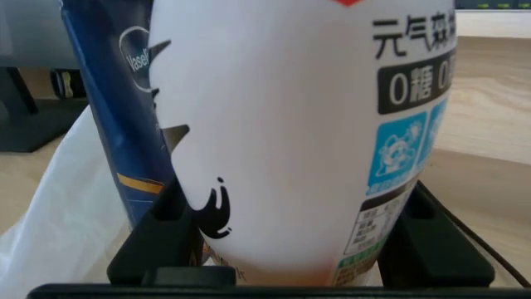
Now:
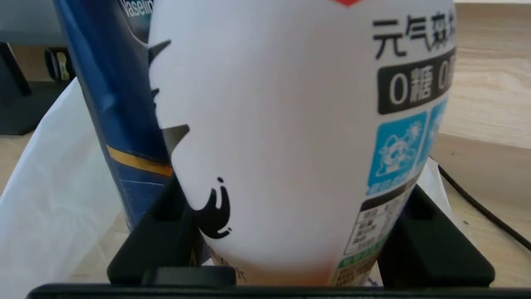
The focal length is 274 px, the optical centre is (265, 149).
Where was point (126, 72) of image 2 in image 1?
[134, 112]
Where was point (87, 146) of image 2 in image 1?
[96, 166]
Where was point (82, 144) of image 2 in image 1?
[92, 165]
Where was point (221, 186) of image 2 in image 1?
on the gripper
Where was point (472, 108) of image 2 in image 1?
[449, 122]
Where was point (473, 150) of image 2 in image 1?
[451, 162]
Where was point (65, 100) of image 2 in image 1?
[78, 127]
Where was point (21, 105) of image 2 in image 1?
[29, 123]
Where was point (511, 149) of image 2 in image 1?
[486, 160]
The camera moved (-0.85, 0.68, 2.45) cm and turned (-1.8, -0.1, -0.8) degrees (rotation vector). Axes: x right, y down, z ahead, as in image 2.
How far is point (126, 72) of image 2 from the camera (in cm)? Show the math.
Same point in image 1: (134, 112)
Lens distortion: small
Without the rotation = (134, 112) rotated by (1.8, 0.1, 0.8) degrees = (135, 101)
Disparity in y = 101 − 72 = 29 px
Pixels from centre = 101 − 149 = -48 px
Depth = (focal length × move down − pixels from centre × move ahead) / disparity = (274 × 0.68 − (-48) × 2.45) / 29 = (186.32 − (-117.6)) / 29 = 303.92 / 29 = 10.5 cm
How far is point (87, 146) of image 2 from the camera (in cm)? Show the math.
Same point in image 1: (96, 166)
Lens distortion: small
Without the rotation = (96, 166) rotated by (1.8, 0.1, 0.8) degrees = (97, 155)
Disparity in x = 97 − 87 = 10 px
Pixels from centre = 97 − 265 = -168 px
Depth = (focal length × move right − pixels from centre × move ahead) / disparity = (274 × (-0.85) − (-168) × 2.45) / 10 = (-232.9 − (-411.6)) / 10 = 178.7 / 10 = 17.9 cm
